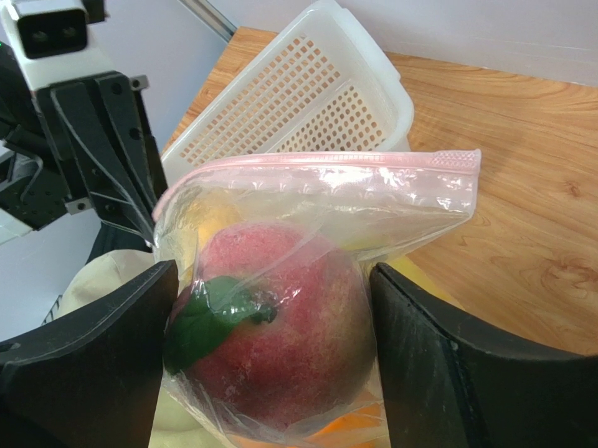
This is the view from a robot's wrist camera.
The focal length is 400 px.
Give an estimate of the distance between the pink fruit @ (288, 327) and the zip strip @ (326, 161). Tell me briefly. 5.9 cm
Please compare point (304, 407) and the zip strip @ (326, 161) and say which is nearer to the camera. Tell me briefly. Looks like point (304, 407).
I'm trying to figure out if the pink fruit @ (288, 327) or point (283, 206) is closer to the camera. Which? Answer in a sentence. The pink fruit @ (288, 327) is closest.
Need the farther of point (531, 247) and point (156, 75) from the camera. Answer in a sentence. Point (156, 75) is deeper.
In terms of depth, which comes first from the camera: point (194, 115) or point (45, 73)? Tell me briefly. Looks like point (45, 73).
How far off is point (437, 21) from whoever took this picture? Answer in a sentence. Point (437, 21) sits about 40.4 cm away.
How far is point (304, 407) from point (194, 115)? Answer in a sentence. It's about 77.5 cm.
